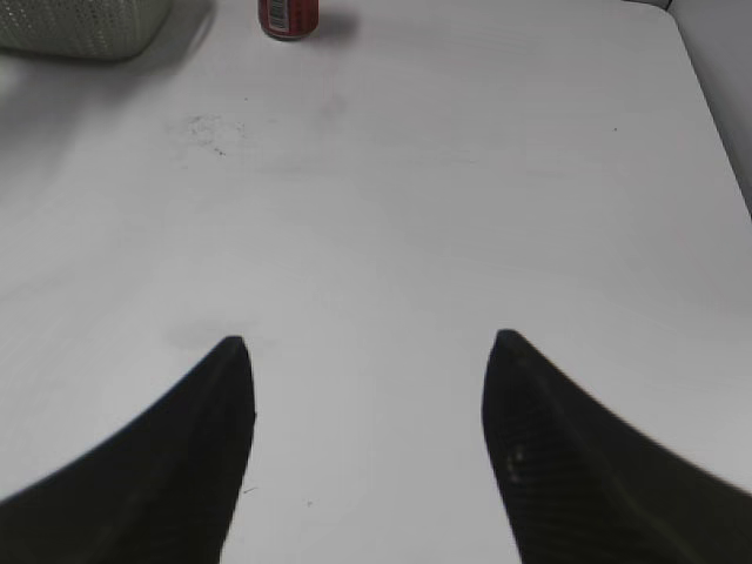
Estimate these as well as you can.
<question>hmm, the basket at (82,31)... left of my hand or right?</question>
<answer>Left</answer>
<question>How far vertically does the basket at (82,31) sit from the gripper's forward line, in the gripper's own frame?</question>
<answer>Up: 4.9 centimetres</answer>
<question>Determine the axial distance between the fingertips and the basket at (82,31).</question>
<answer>38.7 centimetres</answer>
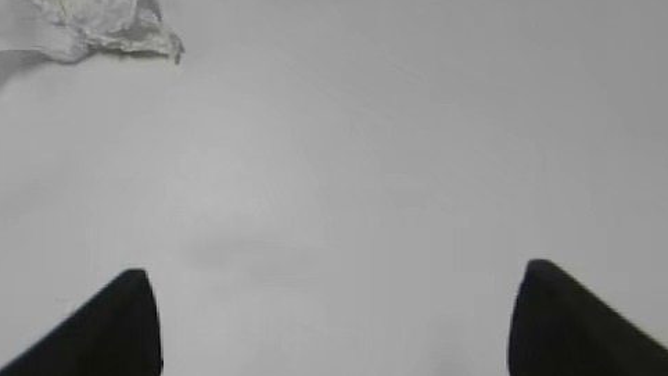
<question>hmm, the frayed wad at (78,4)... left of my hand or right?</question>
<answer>Left</answer>
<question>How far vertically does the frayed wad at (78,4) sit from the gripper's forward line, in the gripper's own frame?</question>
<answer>Up: 0.9 centimetres</answer>
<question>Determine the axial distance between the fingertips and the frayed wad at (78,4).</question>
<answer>26.7 centimetres</answer>
